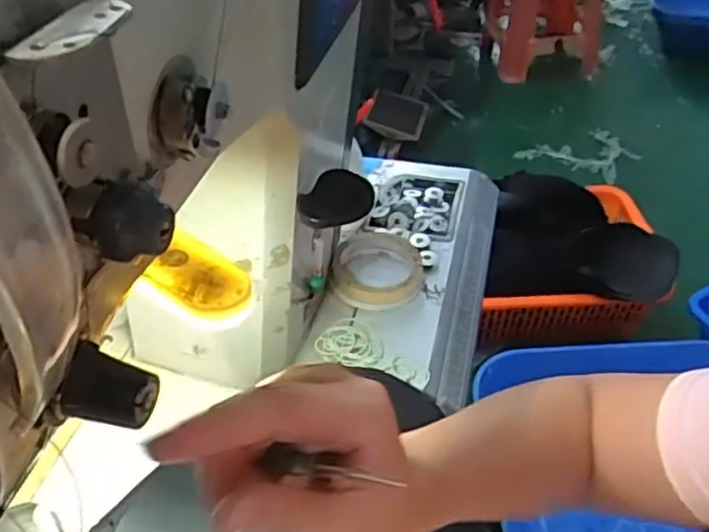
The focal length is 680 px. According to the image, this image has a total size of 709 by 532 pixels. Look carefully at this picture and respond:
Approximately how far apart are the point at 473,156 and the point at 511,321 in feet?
2.649

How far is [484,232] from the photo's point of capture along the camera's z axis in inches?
30.28

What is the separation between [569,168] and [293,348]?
1.702 meters

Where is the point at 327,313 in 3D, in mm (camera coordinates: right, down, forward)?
(-27, 46, 661)

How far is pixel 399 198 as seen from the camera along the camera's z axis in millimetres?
786

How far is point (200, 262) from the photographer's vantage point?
29.6 centimetres

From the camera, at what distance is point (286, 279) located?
49.4cm

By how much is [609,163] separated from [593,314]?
0.746m

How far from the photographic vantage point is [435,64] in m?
2.678

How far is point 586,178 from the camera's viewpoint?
2.080 metres

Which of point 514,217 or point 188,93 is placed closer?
point 188,93

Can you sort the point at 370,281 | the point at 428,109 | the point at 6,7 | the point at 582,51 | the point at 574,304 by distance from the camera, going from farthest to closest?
1. the point at 582,51
2. the point at 428,109
3. the point at 574,304
4. the point at 370,281
5. the point at 6,7

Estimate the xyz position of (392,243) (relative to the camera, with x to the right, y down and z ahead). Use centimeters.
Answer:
(4.0, -2.4, 71.1)

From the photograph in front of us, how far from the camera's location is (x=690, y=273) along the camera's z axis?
193.8 centimetres

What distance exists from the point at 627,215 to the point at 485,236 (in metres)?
1.121

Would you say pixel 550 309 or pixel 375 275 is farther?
pixel 550 309

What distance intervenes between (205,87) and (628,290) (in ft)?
4.475

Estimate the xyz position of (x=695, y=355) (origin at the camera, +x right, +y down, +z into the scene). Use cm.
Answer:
(70.4, 18.4, 140.5)

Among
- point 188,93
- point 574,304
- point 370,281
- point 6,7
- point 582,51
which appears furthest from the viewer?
point 582,51

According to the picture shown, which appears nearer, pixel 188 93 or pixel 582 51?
pixel 188 93

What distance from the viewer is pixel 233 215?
17.58 inches

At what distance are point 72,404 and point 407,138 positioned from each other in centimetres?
211.8

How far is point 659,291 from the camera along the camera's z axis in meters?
1.448
